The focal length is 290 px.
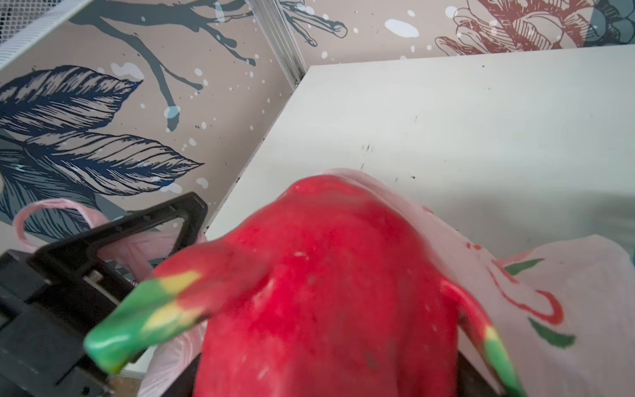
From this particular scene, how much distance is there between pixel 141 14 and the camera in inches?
18.11

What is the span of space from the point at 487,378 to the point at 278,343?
0.200 ft

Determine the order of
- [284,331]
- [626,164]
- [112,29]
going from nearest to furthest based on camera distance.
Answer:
1. [284,331]
2. [626,164]
3. [112,29]

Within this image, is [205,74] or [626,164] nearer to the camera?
[626,164]

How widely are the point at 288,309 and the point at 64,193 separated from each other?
0.495 metres

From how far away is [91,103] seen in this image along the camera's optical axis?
1.410 feet

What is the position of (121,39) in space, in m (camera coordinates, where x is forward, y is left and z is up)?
(0.445, 0.290, 0.222)

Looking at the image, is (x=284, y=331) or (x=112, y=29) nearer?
(x=284, y=331)

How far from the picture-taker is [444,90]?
1.576ft

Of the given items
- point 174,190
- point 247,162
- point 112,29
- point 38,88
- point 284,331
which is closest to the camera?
point 284,331

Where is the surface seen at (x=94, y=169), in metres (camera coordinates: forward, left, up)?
(0.444, 0.328, 0.040)

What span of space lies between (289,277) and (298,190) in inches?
1.38

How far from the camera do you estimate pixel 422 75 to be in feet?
1.700

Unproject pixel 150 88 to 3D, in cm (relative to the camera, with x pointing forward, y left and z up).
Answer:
(48.7, 27.1, 16.7)

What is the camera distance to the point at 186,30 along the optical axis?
1.695ft

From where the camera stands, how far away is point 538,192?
1.091 feet

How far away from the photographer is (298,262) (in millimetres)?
73

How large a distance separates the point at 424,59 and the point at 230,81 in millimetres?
384

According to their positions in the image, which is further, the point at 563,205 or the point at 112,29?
the point at 112,29

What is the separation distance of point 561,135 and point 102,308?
0.483 metres

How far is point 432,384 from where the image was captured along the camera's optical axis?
0.071 m

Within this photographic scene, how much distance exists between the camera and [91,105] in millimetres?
429

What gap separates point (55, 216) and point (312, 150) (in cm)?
38.5
